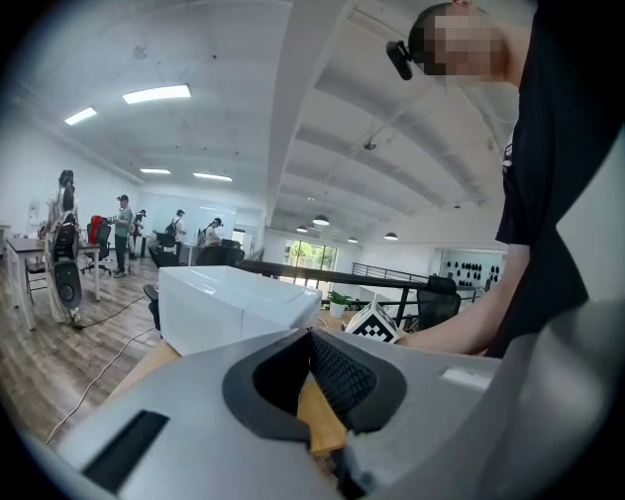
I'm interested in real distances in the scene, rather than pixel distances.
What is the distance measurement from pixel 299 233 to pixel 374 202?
277.3 centimetres

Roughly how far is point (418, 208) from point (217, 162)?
6611 mm

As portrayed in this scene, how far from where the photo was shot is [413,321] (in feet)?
9.228

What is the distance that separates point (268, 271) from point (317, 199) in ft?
14.347

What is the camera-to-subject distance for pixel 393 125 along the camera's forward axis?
1863mm

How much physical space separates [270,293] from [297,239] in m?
4.933

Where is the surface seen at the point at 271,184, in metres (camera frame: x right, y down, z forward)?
(-0.677, -1.097, 2.345)

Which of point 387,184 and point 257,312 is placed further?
point 387,184

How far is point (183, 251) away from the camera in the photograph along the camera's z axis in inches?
136.20

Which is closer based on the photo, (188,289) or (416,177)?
(188,289)

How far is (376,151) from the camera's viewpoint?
2688 millimetres

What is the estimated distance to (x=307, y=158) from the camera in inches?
129.41

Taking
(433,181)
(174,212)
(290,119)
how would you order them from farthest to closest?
(174,212)
(433,181)
(290,119)

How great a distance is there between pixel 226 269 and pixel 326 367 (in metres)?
0.587

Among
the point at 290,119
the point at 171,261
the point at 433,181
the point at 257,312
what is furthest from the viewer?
the point at 433,181

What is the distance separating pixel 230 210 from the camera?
4.280 m

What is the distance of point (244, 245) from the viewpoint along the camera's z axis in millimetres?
4627

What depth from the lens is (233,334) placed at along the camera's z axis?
25.2 cm

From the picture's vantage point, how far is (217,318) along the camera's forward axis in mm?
263

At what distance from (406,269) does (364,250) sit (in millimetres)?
1805

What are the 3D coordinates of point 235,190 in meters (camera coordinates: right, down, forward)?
(-2.446, -1.897, 4.268)

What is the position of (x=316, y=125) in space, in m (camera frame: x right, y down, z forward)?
(0.078, -2.306, 2.300)

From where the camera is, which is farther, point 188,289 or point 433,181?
point 433,181
